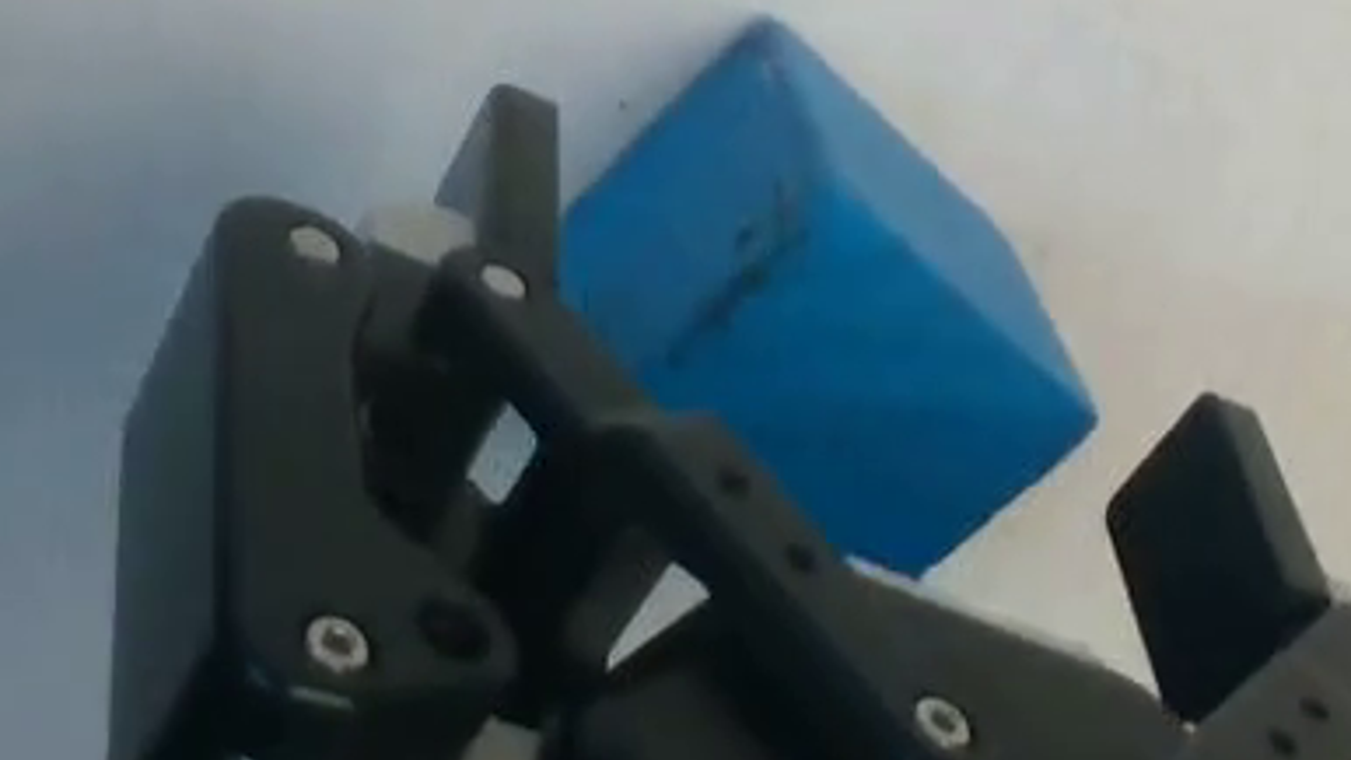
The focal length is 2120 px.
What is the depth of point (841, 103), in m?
0.272
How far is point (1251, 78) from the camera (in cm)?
28.7
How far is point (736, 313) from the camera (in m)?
0.245
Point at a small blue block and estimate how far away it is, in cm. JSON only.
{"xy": [792, 278], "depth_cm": 24.2}
